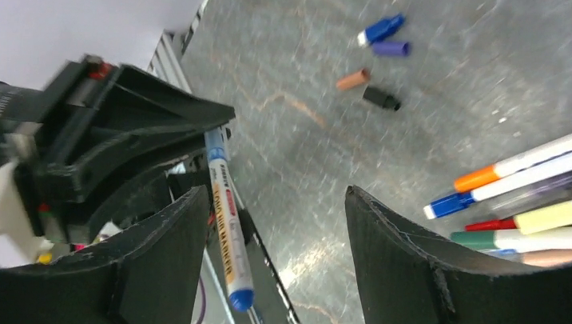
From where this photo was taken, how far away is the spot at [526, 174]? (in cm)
22.7cm
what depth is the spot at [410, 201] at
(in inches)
11.7in
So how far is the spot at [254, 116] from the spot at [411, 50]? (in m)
0.213m
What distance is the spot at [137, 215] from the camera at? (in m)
0.384m
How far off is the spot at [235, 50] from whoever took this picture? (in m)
0.464m
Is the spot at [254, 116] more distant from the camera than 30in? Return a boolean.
false
